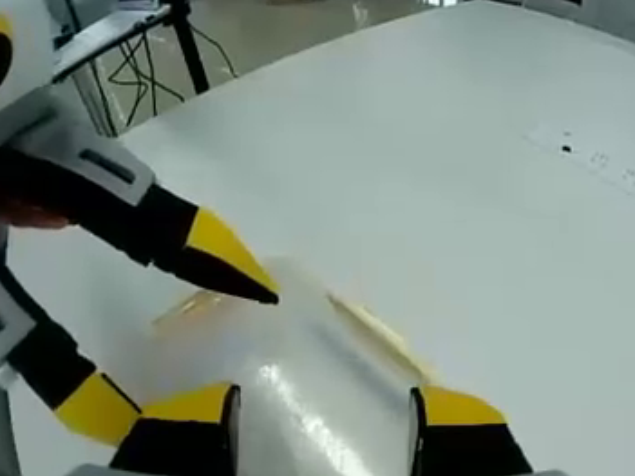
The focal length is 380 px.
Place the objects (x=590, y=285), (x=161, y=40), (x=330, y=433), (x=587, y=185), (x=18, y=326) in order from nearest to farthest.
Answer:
(x=18, y=326), (x=330, y=433), (x=590, y=285), (x=587, y=185), (x=161, y=40)

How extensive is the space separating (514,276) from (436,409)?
0.611 ft

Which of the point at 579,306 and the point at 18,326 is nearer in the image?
the point at 18,326

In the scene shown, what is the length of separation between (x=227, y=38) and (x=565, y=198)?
345.3cm

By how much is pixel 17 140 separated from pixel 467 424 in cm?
18.3

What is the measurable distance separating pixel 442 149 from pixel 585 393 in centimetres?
27.1

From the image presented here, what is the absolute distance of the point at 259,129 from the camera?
1.481 ft

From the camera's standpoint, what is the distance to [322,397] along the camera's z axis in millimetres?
217

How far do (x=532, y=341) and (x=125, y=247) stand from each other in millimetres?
238

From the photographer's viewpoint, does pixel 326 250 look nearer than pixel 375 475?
No

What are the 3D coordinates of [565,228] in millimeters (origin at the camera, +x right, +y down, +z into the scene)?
(206, -3, 269)

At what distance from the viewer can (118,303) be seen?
0.946ft

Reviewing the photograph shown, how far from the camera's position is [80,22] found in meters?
3.72

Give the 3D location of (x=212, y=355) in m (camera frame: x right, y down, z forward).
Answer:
(-0.072, 0.082, 0.247)

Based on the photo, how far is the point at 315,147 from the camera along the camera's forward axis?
15.83 inches

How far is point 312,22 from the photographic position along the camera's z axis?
299.5 cm

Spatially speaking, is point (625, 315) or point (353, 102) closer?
point (625, 315)

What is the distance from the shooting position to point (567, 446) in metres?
0.16

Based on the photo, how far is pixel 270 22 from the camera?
323.4cm

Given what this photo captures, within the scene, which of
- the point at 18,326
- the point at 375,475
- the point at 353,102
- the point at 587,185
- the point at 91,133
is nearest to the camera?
the point at 18,326

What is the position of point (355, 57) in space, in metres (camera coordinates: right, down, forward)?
(0.064, -0.303, 0.586)

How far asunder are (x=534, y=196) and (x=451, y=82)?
0.823 feet

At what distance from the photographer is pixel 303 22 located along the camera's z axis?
303.7 centimetres
